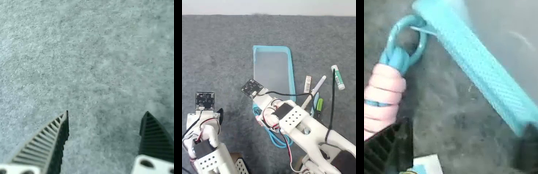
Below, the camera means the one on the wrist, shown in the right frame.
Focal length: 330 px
<question>Need the farther of point 373,146 and point 451,3 from the camera.</question>
<answer>point 451,3</answer>
<question>please estimate depth for point 368,55</question>
<answer>5.9 in</answer>
<question>How far away does point 491,49 sit from the point where this was shot?</question>
<answer>6.1 in</answer>
<question>What depth would a depth sensor at the camera report for point 461,12?</question>
<answer>5.9 in</answer>
